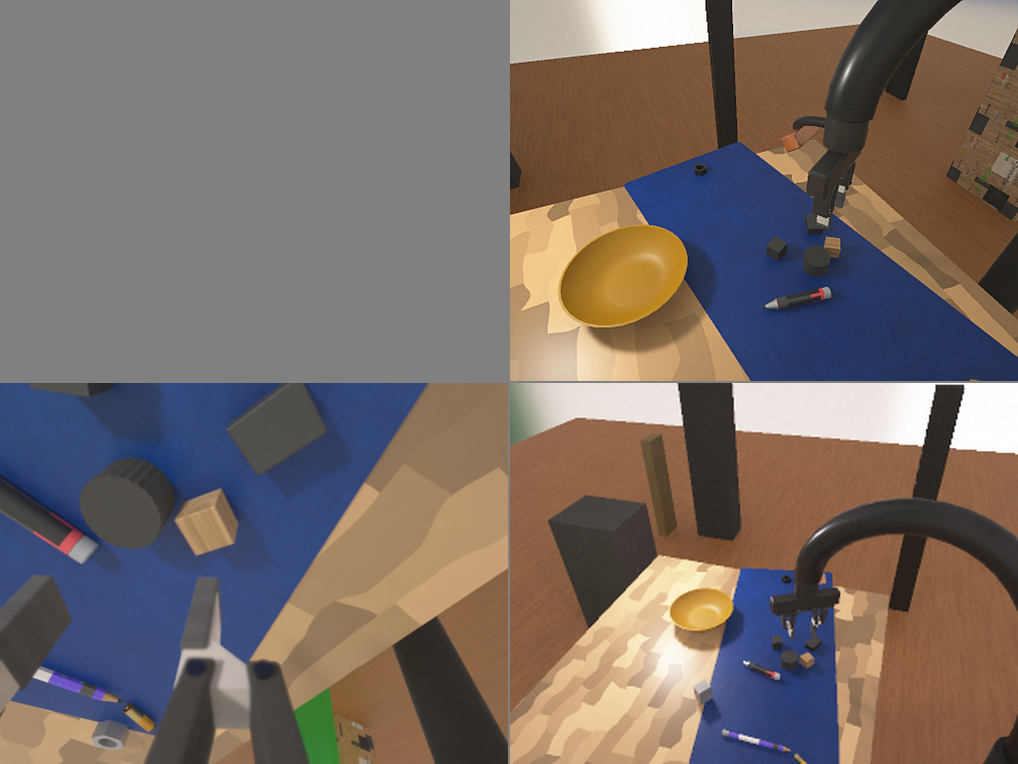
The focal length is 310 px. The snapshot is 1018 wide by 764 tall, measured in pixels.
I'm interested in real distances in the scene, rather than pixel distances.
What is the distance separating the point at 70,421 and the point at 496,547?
0.815 feet

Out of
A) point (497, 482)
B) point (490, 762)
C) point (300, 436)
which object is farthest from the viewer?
point (490, 762)

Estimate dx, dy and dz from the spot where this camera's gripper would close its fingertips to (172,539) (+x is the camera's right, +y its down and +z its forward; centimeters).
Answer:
(-1.0, -3.0, 9.1)

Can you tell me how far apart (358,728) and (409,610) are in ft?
7.046

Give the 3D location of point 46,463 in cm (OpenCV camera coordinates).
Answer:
(-11.4, -6.1, 17.3)

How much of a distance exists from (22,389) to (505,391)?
224 millimetres

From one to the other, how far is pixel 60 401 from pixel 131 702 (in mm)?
275

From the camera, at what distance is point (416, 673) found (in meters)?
0.474

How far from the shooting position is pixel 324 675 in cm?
27.6

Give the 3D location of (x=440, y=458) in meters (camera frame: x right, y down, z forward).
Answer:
(0.094, -0.059, 0.160)

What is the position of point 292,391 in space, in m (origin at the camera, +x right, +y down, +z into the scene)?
(0.016, -0.075, 0.130)

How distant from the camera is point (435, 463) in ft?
0.530

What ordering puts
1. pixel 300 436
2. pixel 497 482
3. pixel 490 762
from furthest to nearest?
1. pixel 490 762
2. pixel 497 482
3. pixel 300 436

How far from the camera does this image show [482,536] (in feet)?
0.606

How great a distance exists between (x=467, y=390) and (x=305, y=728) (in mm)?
1554

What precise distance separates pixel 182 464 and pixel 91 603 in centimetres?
13.6

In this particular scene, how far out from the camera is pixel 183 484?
0.175 metres

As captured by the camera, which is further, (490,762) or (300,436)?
(490,762)

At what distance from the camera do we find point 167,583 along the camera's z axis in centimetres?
22.1

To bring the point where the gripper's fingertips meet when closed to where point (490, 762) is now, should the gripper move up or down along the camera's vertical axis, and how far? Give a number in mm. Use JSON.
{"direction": "down", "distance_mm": 204}

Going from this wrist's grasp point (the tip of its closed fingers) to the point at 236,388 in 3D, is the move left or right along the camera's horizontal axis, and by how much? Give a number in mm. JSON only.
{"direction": "right", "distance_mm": 33}

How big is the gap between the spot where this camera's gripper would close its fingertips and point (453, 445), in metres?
0.165

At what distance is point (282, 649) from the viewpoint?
0.846 ft

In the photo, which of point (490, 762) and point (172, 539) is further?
point (490, 762)

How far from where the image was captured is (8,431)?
6.45 inches

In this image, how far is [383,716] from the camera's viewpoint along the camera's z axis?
6.579 feet

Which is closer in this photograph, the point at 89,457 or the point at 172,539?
the point at 89,457
